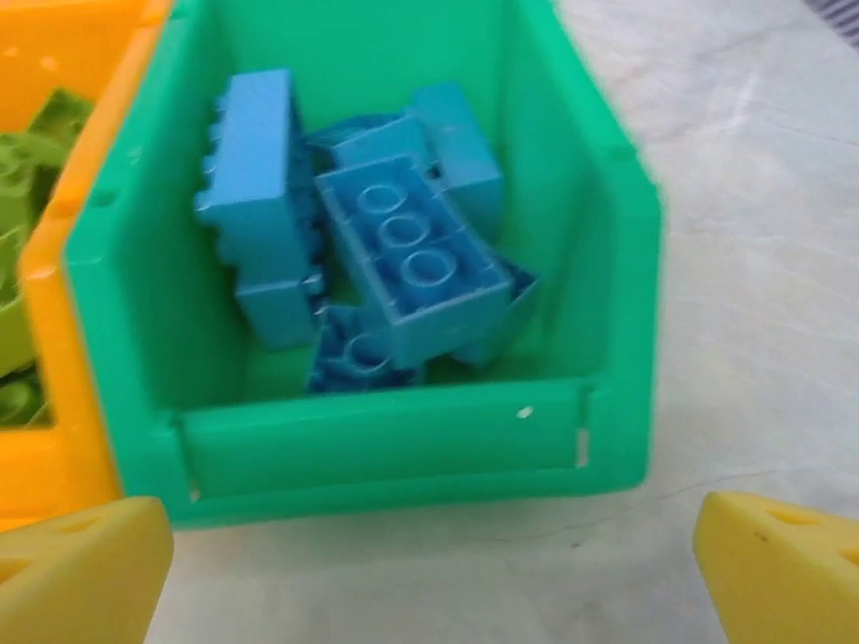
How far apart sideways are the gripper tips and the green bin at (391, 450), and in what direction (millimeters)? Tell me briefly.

9 mm left, roughly.

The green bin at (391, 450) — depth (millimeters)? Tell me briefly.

Maybe 120 mm.

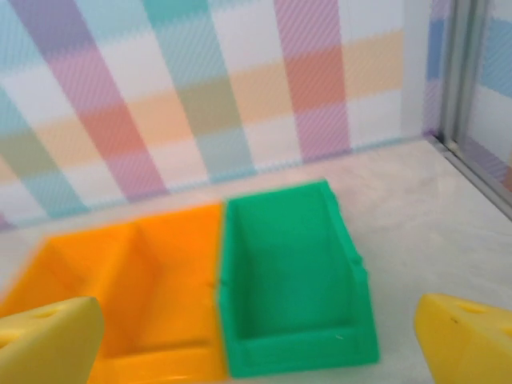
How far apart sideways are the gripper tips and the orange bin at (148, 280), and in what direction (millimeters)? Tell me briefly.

126 mm left, roughly.

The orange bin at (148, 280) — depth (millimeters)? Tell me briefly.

Maybe 371 mm.

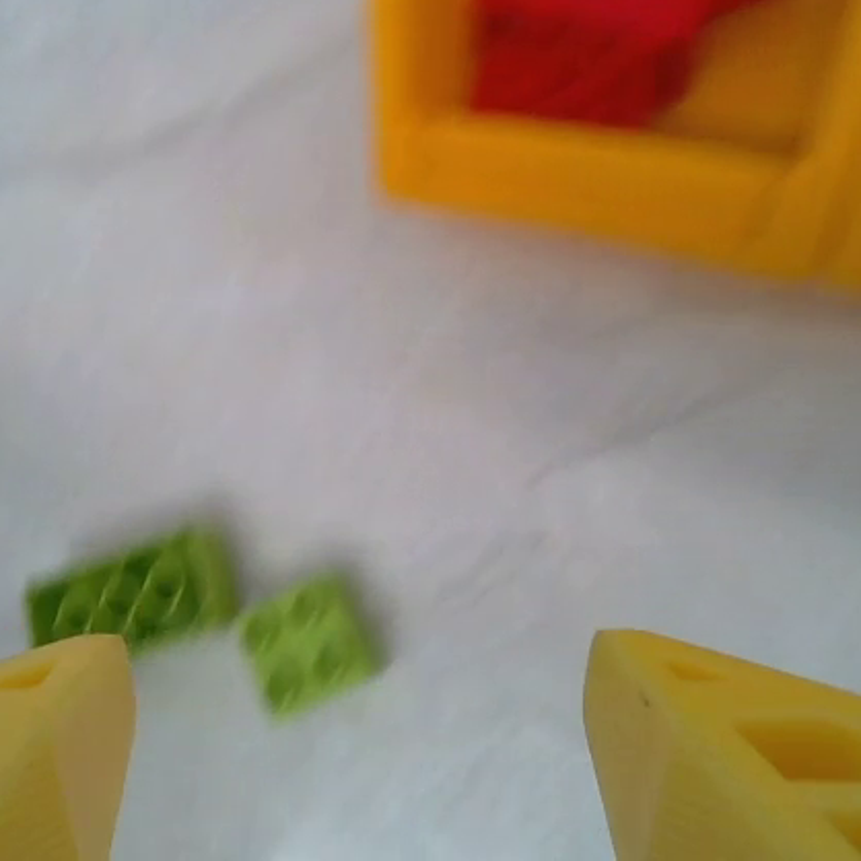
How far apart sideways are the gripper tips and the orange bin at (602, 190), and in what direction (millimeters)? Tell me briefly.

65 mm right, roughly.

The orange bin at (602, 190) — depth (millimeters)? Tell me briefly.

Maybe 210 mm.

